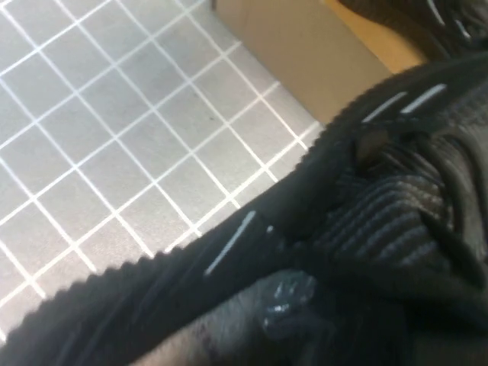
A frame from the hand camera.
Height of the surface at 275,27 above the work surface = 2.2 inches.
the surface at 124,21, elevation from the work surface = 0.0 inches.
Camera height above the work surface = 14.4 inches.
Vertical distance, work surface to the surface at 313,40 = 3.1 inches.
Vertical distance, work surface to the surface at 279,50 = 1.4 inches.
